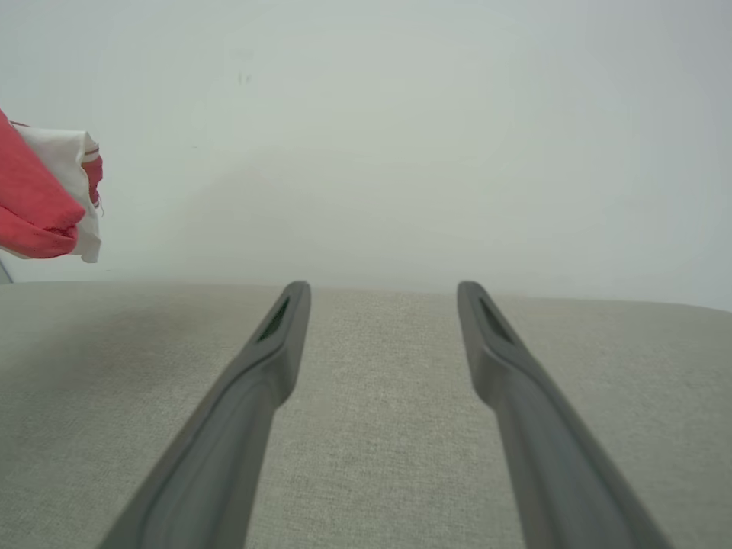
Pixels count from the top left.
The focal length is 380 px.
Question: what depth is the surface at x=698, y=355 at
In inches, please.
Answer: About 12.7 inches.

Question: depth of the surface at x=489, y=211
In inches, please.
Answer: It's roughly 21.4 inches from the lens.

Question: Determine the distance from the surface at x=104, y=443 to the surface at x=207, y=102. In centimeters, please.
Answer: It comes to 47.0 centimeters.

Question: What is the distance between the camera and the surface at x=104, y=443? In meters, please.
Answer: I'd say 0.277 meters.

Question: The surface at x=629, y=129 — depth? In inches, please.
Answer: Somewhere near 18.2 inches.

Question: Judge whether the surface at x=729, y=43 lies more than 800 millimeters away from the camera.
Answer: No

